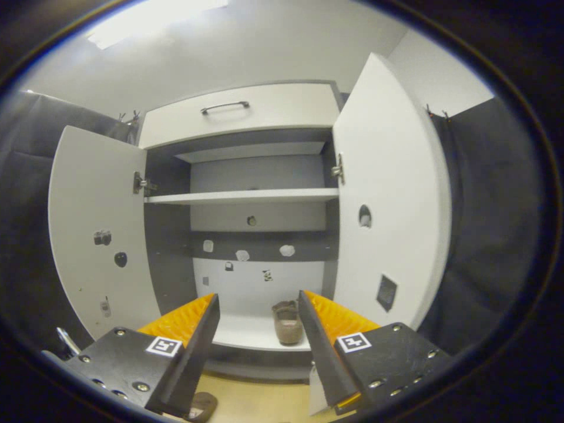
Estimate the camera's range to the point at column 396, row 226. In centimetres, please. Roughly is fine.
From the lens, the point at column 396, row 226 is about 15 centimetres away.

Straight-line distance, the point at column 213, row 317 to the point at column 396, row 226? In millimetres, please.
The segment joining the point at column 213, row 317 and the point at column 396, row 226 has a length of 177 millimetres.

